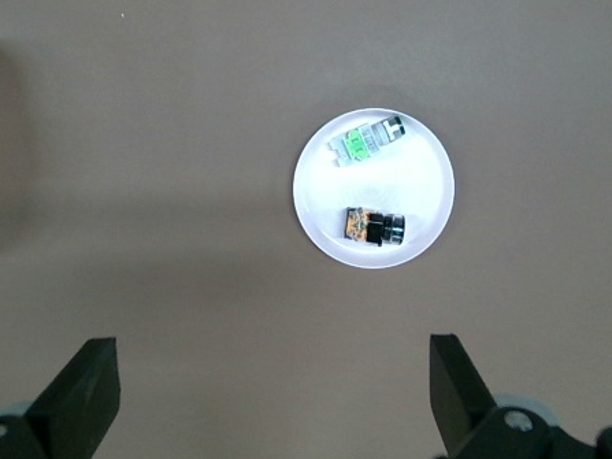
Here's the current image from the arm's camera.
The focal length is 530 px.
<question>Estimate the straight-line distance from the gripper tips to the orange switch. In cm, please.</question>
<answer>44.6</answer>
